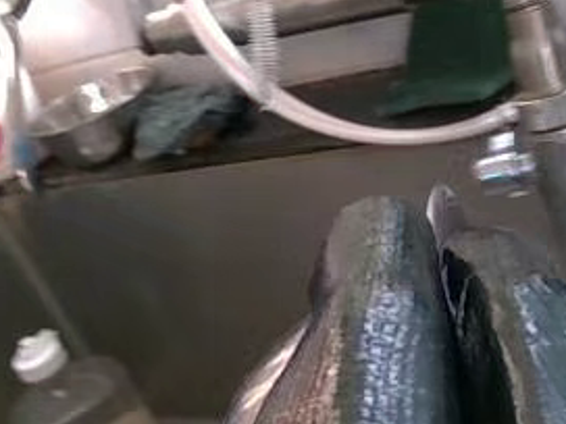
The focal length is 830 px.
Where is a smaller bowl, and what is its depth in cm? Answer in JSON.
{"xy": [86, 121], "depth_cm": 51.0}
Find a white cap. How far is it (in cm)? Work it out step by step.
Location: (40, 358)
Edges: (14, 369), (63, 345)
Size in pixels = sqrt((63 - 14)^2 + (369 - 345)^2) = 55 px
Physical size ≈ 3.1 cm
Distance = focal length * physical size / size in pixels = 830 * 3.1 / 55 = 46.8 cm
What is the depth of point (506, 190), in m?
0.27
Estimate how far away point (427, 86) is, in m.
0.41
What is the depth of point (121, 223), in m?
0.53
